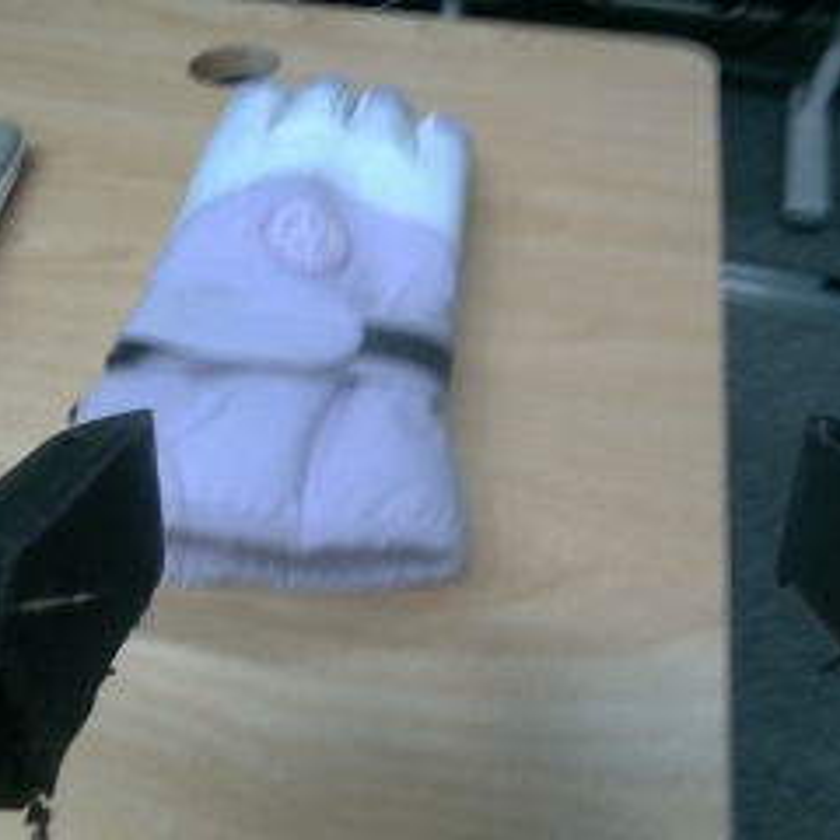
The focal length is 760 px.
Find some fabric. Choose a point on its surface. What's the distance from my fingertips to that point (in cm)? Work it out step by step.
Where the fingertips would meet: pixel (454, 463), depth: about 11.2 cm
Fabric: pixel (285, 351), depth: about 21.2 cm
Forward = object depth - fingertip depth = 21.2 - 11.2 = 10.0 cm
Right of the fingertips: about -3.9 cm
Down from the fingertips: about -2.5 cm
Total distance = sqrt(forward^2 + right^2 + down^2) = sqrt(10.0^2 + (-3.9)^2 + (-2.5)^2) = 11.0 cm
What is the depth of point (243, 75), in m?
0.404
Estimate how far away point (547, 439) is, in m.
0.237
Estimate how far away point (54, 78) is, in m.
0.398
